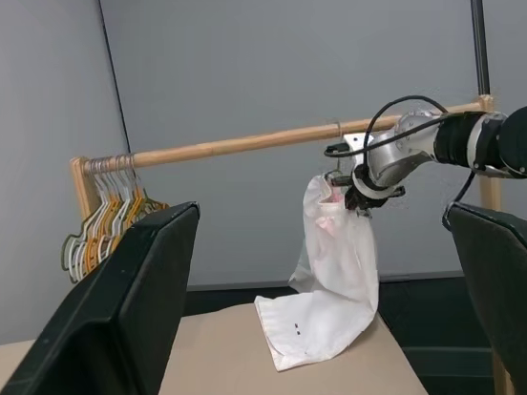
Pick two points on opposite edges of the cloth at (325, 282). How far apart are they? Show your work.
Physical span ≈ 26.3 cm
Endpoints: (286, 368), (357, 215)
Apparent span = sqrt((357 - 286)^2 + (368 - 215)^2) = 169 px
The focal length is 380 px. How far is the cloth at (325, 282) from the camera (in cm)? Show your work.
Depth = focal length * physical span / apparent span = 380 * 26.3 / 169 = 59.1 cm
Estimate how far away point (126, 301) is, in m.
0.062
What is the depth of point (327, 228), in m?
0.656
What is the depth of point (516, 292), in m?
0.074
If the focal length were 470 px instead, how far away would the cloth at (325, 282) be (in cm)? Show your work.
Depth = focal length * physical span / apparent span = 470 * 26.3 / 169 = 73.1 cm
